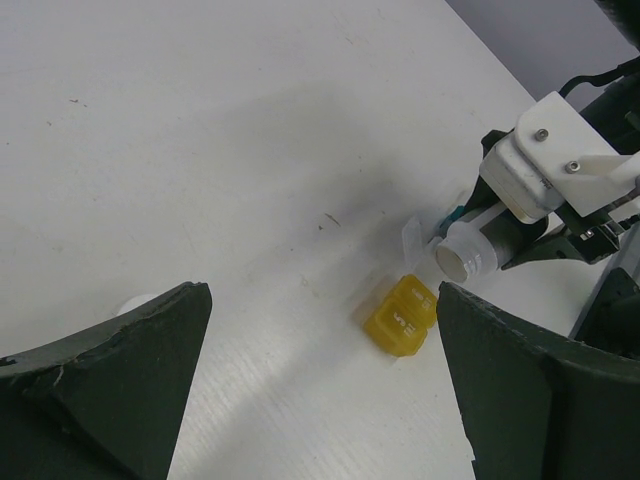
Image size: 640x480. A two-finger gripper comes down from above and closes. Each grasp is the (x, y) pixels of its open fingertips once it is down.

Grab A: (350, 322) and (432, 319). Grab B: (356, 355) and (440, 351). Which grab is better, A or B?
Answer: A

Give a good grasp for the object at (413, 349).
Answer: [[369, 289], [425, 346]]

